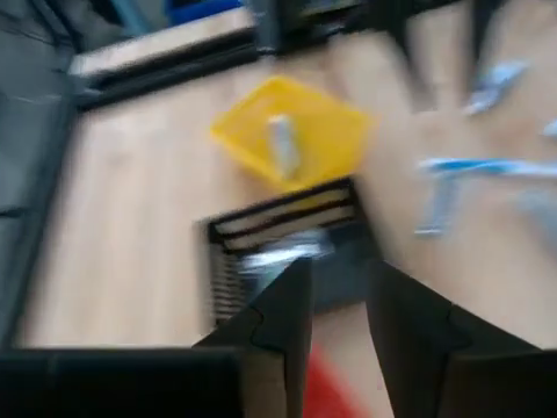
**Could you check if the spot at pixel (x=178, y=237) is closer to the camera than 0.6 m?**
Yep

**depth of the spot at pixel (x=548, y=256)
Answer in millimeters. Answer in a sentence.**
The camera is separated from the spot at pixel (x=548, y=256) by 299 mm.

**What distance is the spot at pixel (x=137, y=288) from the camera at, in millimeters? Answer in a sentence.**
In this image, the depth of the spot at pixel (x=137, y=288) is roughly 392 mm.

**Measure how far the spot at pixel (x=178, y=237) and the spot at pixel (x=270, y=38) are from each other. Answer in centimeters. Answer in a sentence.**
In the real scene, the spot at pixel (x=178, y=237) and the spot at pixel (x=270, y=38) are separated by 32.5 cm, point to point.

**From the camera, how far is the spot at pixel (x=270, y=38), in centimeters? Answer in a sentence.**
Seen from the camera, the spot at pixel (x=270, y=38) lies at a depth of 55.2 cm.

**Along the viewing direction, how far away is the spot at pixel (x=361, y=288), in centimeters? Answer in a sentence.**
The spot at pixel (x=361, y=288) is at a depth of 32.4 cm.

